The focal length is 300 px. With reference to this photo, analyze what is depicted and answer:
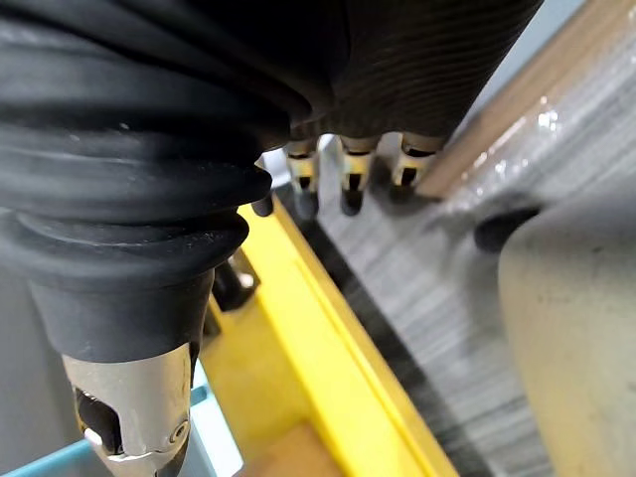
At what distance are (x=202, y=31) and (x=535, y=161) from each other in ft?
1.96

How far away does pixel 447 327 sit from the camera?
0.58m

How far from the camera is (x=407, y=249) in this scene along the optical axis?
622mm

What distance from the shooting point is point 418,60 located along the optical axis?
75 millimetres

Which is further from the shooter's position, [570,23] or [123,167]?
[570,23]

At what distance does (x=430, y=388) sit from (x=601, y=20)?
62.9cm

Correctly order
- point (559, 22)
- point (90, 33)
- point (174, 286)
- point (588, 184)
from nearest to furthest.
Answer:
1. point (90, 33)
2. point (174, 286)
3. point (559, 22)
4. point (588, 184)

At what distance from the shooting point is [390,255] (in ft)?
2.12

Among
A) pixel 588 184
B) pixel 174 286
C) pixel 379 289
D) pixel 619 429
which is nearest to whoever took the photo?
pixel 174 286

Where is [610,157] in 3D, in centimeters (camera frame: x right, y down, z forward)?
(43.9, -13.6, 42.9)

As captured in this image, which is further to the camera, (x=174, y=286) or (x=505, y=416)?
(x=505, y=416)

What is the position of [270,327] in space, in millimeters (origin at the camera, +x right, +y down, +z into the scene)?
(-75, 151, 595)

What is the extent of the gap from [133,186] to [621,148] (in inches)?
24.43

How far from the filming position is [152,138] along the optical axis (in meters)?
0.04

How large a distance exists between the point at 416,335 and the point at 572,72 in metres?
0.51

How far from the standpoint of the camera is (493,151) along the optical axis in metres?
0.52

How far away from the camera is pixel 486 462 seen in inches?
21.88

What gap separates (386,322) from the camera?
665 mm

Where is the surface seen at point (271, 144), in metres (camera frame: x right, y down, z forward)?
(-0.008, -0.023, 0.064)

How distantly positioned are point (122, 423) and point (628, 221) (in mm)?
212

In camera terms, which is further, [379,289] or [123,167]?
[379,289]

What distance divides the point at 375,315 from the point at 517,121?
44.5cm

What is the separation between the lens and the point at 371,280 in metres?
0.68
